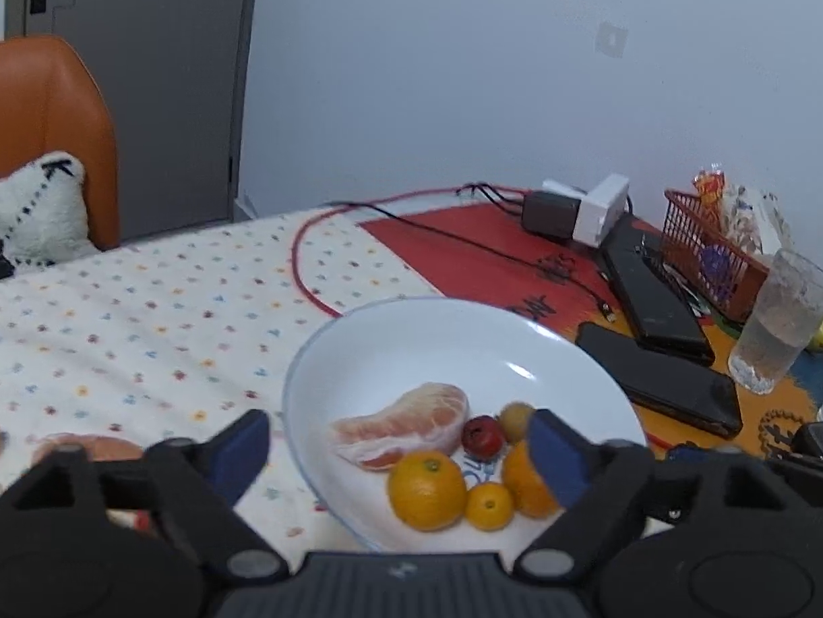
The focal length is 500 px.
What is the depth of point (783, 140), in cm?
53.2
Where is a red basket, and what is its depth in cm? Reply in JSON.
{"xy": [716, 266], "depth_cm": 51.9}
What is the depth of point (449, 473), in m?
0.224
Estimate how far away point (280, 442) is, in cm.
26.6
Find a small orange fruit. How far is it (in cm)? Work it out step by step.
Location: (427, 488)
Opposite edges: (389, 500), (465, 481)
Apparent size = sqrt((465 - 389)^2 + (500 - 481)^2) = 78 px
Physical size: about 3.7 cm
Distance = focal length * physical size / apparent size = 500 * 3.7 / 78 = 23.7 cm
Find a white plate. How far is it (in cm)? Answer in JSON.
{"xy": [382, 348], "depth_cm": 31.7}
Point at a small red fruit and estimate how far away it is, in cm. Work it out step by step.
Location: (483, 439)
Opposite edges: (463, 446), (502, 431)
Apparent size = sqrt((502 - 463)^2 + (446 - 431)^2) = 42 px
Physical size: about 2.3 cm
Distance = focal length * physical size / apparent size = 500 * 2.3 / 42 = 27.4 cm
